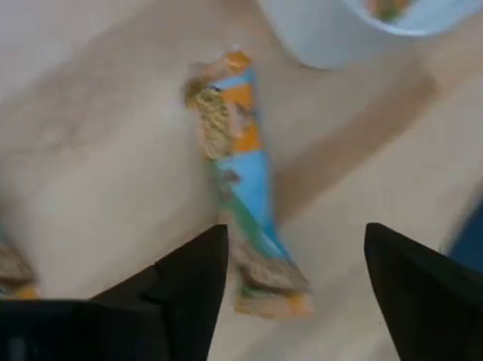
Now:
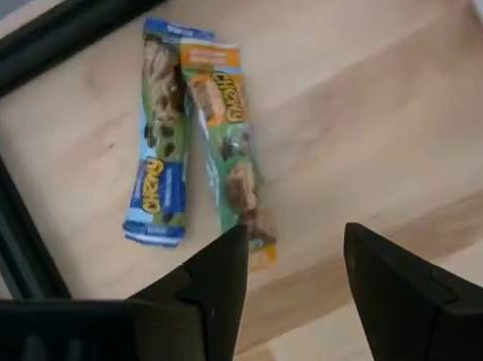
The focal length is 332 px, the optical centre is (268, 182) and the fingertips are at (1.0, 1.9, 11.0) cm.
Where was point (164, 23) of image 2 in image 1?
out of view
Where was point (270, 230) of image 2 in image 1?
[18, 268]
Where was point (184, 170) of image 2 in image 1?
out of view
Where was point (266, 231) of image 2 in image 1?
[7, 274]
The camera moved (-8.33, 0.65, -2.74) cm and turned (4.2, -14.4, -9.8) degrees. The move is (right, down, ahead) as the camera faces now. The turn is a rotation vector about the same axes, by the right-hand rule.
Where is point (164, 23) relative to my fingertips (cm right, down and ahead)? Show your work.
In image 1: out of view, so can't triangulate
Depth ≈ 19.5 cm
Right of the camera = (x - centre x) × depth / focal length = (164 - 268) × 19.5 / 332 = -6.1 cm
Down from the camera = (y - centre y) × depth / focal length = (23 - 182) × 19.5 / 332 = -9.3 cm
Offset = (right, down, depth) - fingertips = (-6.1, -9.3, 19.5) - (1.0, 1.9, 11.0) = (-7.1, -11.2, 8.5) cm
Between the fingers? no
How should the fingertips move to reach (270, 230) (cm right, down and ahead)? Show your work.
In image 1: (18, 268)
Lens distortion: small
With the camera's turn undone = (18, 268) rotated by (-4.2, 14.4, 9.8) degrees = (116, 248)
Disparity in x = 116 - 270 = -154 px
Pixels from centre = 116 - 268 = -152 px
Depth = (focal length × move right - pixels from centre × move ahead) / disparity = (332 × (-8.33) - (-152) × (-2.74)) / (-154) = (-2765.56 - 416.48) / (-154) = -3182.04 / (-154) = 20.7 cm
Right of the camera = (x - centre x) × depth / focal length = (270 - 268) × 20.7 / 332 = 0.1 cm
Down from the camera = (y - centre y) × depth / focal length = (230 - 182) × 20.7 / 332 = 3.0 cm
Offset = (right, down, depth) - fingertips = (0.1, 3.0, 20.7) - (1.0, 1.9, 11.0) = (-0.9, 1.1, 9.7) cm
Between the fingers? no
